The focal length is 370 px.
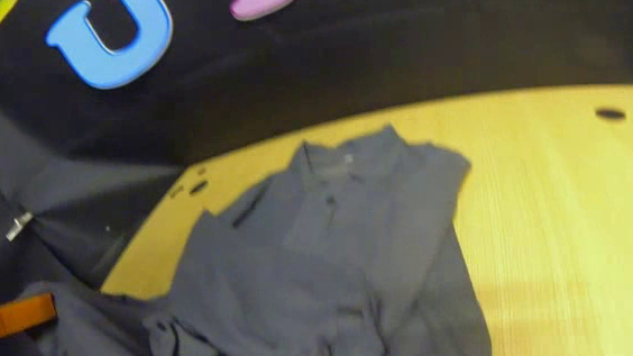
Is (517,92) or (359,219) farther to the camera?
(517,92)

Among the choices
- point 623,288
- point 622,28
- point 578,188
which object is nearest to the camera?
point 623,288

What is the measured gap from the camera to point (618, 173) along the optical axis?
1.081ft

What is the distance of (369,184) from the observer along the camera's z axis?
509mm

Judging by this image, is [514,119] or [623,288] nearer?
[623,288]

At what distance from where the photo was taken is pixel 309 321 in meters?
0.308

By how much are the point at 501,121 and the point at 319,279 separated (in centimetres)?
40.7

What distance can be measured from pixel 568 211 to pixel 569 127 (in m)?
0.221

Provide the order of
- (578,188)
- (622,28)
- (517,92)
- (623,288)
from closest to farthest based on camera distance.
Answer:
(623,288) → (578,188) → (622,28) → (517,92)

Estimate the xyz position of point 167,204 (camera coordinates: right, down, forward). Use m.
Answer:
(-0.358, 0.051, 0.821)

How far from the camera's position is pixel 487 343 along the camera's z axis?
231 mm

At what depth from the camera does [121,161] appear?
90.5cm

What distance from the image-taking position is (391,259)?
1.169 feet

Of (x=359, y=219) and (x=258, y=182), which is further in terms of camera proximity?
(x=258, y=182)

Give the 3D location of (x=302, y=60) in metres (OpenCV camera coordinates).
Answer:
(-0.037, -0.248, 0.643)

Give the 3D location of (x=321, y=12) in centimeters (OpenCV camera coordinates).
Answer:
(-1.2, -32.0, 56.1)

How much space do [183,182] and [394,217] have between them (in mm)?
660

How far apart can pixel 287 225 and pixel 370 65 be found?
1.173ft

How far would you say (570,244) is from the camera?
27.9 cm

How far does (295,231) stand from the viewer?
0.472m

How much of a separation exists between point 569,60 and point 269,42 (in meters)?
0.528

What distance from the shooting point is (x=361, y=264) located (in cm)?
36.9

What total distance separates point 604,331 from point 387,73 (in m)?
0.577
